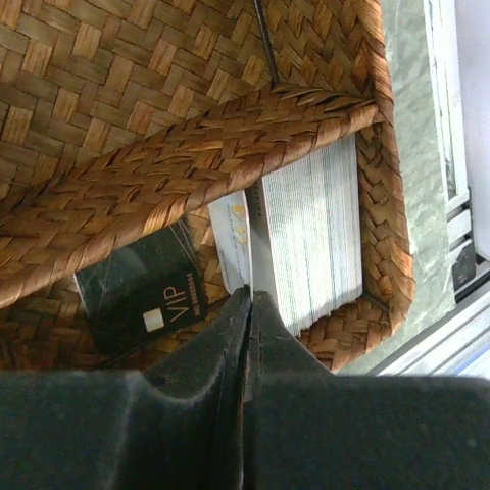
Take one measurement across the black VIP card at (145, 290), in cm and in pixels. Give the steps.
Actual size ~ 5.6 cm
Endpoints: (87, 318), (197, 267)
Size in the image = sqrt((197 - 87)**2 + (318 - 267)**2) = 121 px
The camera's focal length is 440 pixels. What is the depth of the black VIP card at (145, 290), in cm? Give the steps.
Depth = focal length * actual size / size in the image = 440 * 5.6 / 121 = 20.4 cm
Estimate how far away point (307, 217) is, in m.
0.169
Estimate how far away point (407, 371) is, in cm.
35.8
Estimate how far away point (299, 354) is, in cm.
8.9
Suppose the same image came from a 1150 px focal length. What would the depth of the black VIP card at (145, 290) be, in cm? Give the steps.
Depth = focal length * actual size / size in the image = 1150 * 5.6 / 121 = 53.2 cm
